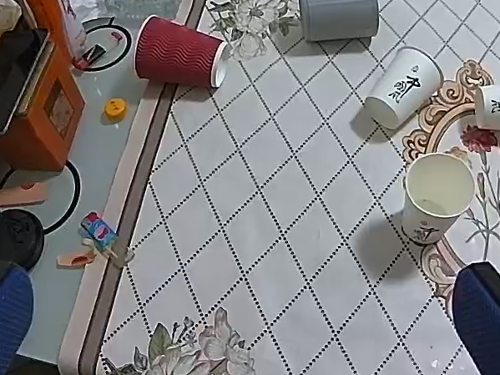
Which side of the image would the grey cup located at (335, 10) move toward on its way to the red ribbed cup located at (173, 52), the left or the right?
left
With fingers that open to 4cm, is the red ribbed cup located at (173, 52) narrow enough for the gripper to close around it?
no
